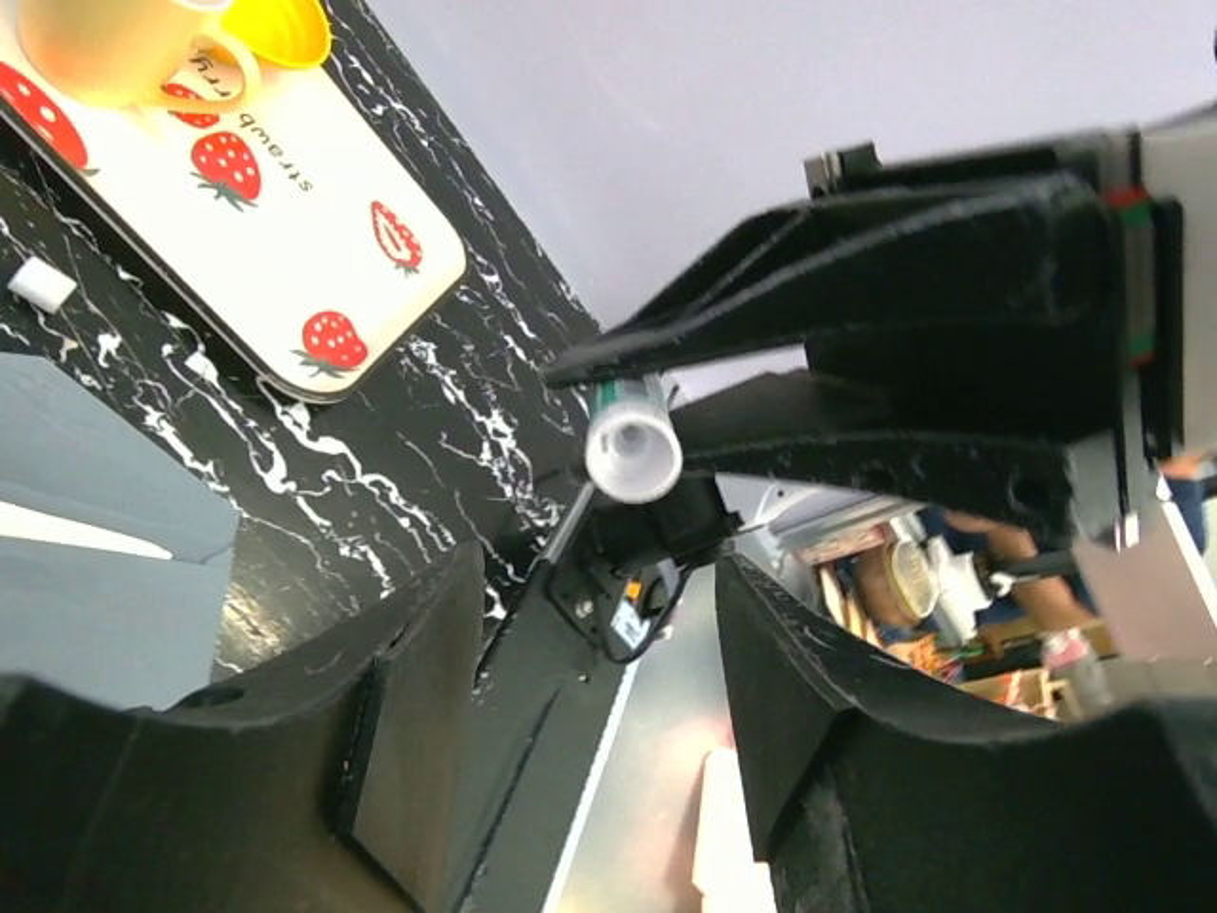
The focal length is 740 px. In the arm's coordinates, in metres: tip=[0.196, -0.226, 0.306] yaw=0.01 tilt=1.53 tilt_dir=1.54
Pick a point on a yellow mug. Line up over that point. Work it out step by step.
Yellow mug: pixel (107, 52)
Spot straight below the gripper: (58, 786)
Error right in the image ≈ -0.138 m (measured parallel to the ground, though from here the point appears right of the landing spot)
Error up in the image ≈ 0.339 m
Image right, in the arm's axes = (cos(yaw), sin(yaw)) = (cos(0.01), sin(0.01)) = (1.000, 0.010)
Image up, in the arm's axes = (-sin(yaw), cos(yaw)) = (-0.010, 1.000)
Move = error right × image right + error up × image up = -0.138 × (1.000, 0.010) + 0.339 × (-0.010, 1.000) = (-0.141, 0.338) m
Target = tip + move = (0.196, -0.226) + (-0.141, 0.338) = (0.055, 0.112) m
Distance to move = √((-0.141)² + 0.338²) = 0.366 m
Already lined up (within 0.02 m)? 0.366 ≥ 0.02, so no
